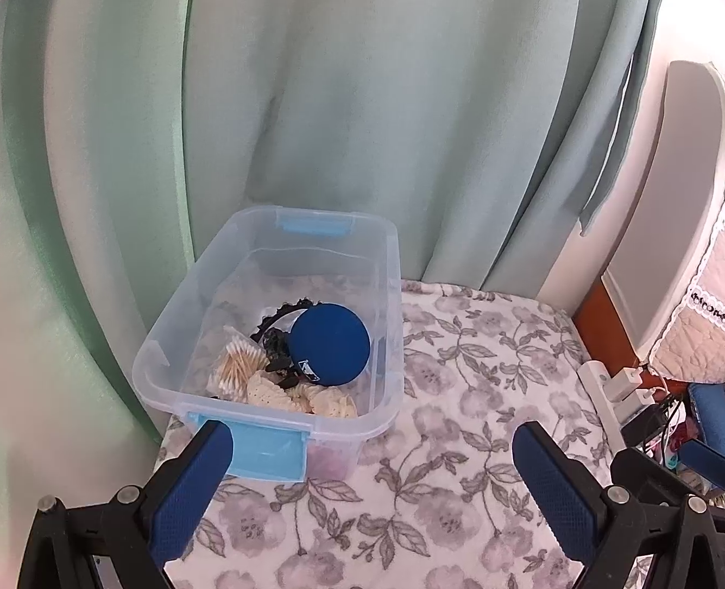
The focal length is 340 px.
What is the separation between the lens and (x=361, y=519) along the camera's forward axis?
0.26 meters

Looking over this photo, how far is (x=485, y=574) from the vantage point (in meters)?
0.21

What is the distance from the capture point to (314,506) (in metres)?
0.26

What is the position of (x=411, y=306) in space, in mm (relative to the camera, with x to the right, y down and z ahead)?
(73, 17, 492)

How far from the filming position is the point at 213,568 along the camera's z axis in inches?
7.85

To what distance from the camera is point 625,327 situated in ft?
1.20

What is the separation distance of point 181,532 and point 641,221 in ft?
1.85

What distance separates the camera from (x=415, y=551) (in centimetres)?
23.5

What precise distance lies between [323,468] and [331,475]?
0.064 ft

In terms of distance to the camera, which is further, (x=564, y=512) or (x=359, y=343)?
(x=359, y=343)

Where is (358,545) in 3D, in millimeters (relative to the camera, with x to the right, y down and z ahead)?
(-5, 223, 238)

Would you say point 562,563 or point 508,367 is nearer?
point 562,563

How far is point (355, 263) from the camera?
433 millimetres

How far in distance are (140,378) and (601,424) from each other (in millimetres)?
533

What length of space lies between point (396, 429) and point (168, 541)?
0.31 metres

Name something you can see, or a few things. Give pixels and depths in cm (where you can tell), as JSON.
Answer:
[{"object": "clear plastic container", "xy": [199, 303]}, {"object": "flowered cloth", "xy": [427, 498], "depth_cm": 27.8}]

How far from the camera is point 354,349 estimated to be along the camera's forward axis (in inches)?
12.26

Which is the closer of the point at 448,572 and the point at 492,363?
the point at 448,572
